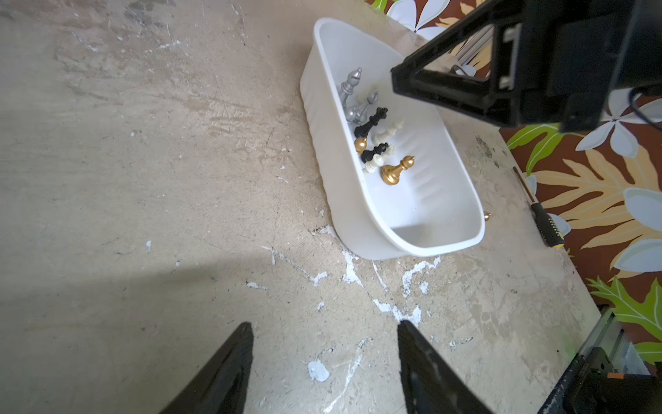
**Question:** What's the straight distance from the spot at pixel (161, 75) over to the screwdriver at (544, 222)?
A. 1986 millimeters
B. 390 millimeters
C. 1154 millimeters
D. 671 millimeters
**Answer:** D.

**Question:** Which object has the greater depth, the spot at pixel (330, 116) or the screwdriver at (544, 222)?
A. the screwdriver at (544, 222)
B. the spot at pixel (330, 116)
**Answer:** A.

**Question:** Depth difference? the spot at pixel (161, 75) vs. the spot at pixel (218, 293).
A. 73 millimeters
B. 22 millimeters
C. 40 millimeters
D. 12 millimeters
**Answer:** C.

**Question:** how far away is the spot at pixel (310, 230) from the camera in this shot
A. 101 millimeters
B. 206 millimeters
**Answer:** B.

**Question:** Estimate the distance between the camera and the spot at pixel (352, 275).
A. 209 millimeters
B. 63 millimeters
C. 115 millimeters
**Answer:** A.

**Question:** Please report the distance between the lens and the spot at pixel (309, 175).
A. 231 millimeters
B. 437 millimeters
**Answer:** A.

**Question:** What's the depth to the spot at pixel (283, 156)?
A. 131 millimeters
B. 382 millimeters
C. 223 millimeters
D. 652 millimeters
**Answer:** C.

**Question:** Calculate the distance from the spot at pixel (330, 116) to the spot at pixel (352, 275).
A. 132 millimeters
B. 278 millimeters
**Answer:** A.

